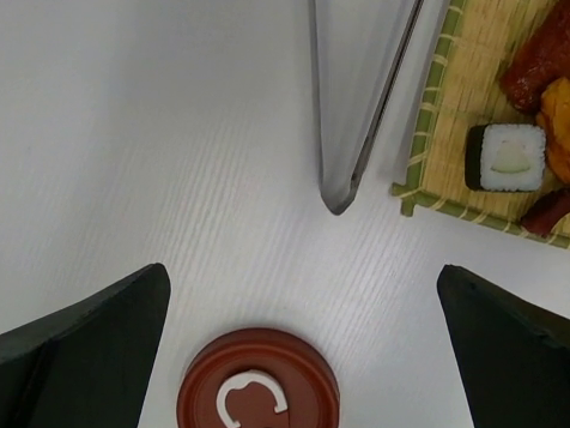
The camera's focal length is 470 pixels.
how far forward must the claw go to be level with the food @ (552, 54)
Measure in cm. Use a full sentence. Looking down the gripper's axis, the fingertips are behind the food @ (552, 54) by 17.0 cm.
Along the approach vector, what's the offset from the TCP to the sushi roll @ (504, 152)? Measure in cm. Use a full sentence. To be level with the sushi roll @ (504, 152), the gripper must still advance 12.8 cm.
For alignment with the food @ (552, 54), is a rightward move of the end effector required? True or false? True.
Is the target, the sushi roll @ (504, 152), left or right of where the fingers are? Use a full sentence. With the gripper as reference, the sushi roll @ (504, 152) sits to the right.
